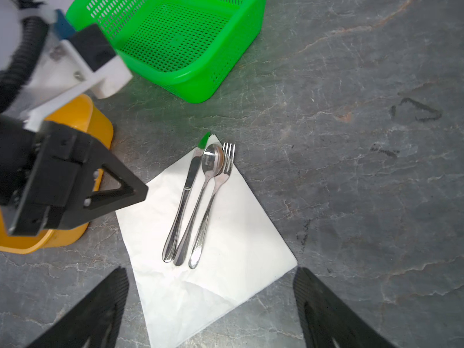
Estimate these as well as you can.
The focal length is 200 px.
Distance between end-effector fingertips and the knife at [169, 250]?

The gap between the jaw tips and the knife is about 189 mm.

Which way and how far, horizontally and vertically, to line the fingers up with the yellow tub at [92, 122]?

The end effector points straight at the yellow tub after shifting 186 mm left and 6 mm up.

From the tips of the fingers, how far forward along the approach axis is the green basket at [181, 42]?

Moving straight along its axis, the tool tip reaches the level of the green basket after 408 mm.

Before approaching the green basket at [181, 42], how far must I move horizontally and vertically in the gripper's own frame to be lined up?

To center the green basket at [181, 42] on the tool axis, the gripper moves 54 mm left and 120 mm up.

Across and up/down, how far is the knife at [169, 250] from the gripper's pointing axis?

The alignment correction needed for the knife at [169, 250] in the gripper's own frame is 52 mm left and 127 mm down.

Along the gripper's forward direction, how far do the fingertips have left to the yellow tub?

To be level with the yellow tub, the gripper must still advance 252 mm.

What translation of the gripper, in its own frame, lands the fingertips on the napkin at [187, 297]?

The TCP reaches the napkin at [187, 297] after a tool-frame translation of 26 mm left, 155 mm down and 86 mm forward.

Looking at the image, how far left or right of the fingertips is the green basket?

To be in line with the green basket, the fingertips should slide 54 mm left.

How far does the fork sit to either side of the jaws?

Taken left-right from the claw, the fork is located 20 mm right.

